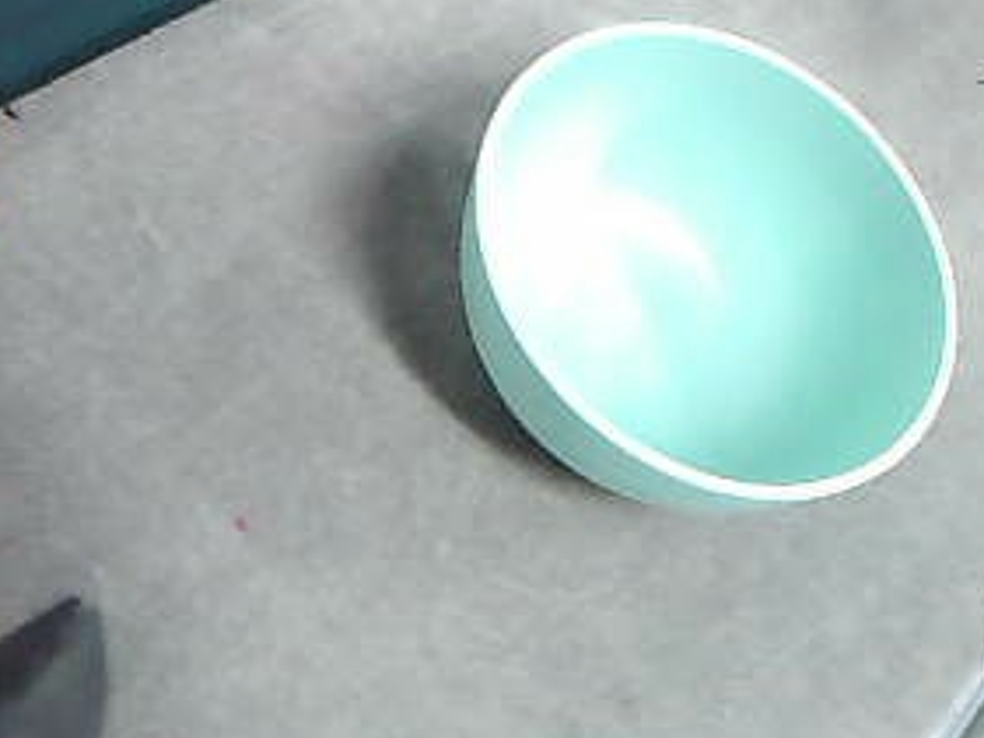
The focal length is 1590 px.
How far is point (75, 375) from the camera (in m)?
0.34
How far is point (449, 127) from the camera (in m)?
0.41
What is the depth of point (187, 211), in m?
0.37
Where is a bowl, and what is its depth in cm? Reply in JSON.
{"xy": [705, 267], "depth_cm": 42.3}
